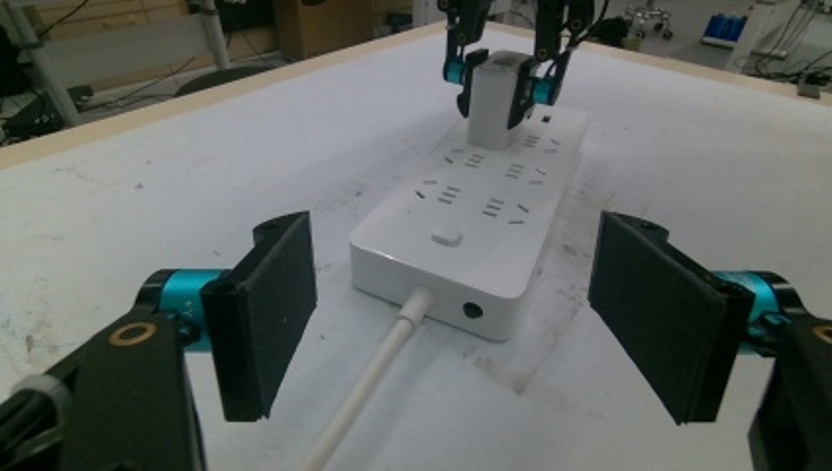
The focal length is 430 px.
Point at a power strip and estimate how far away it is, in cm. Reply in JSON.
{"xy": [452, 238], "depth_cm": 20.2}
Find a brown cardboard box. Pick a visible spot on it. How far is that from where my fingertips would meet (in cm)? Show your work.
Where the fingertips would meet: pixel (454, 242), depth ≈ 11.2 cm
Brown cardboard box: pixel (322, 28), depth ≈ 254.5 cm
Ahead = object depth - fingertip depth = 254.5 - 11.2 = 243.3 cm
Right of the fingertips ≈ -57.2 cm
Down from the fingertips ≈ -124.4 cm
Total distance = √(ahead² + right² + down²) = √(243.3² + (-57.2)² + (-124.4)²) = 279.2 cm
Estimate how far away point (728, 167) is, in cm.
32.5
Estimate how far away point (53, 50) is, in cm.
137.6
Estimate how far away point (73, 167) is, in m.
0.306
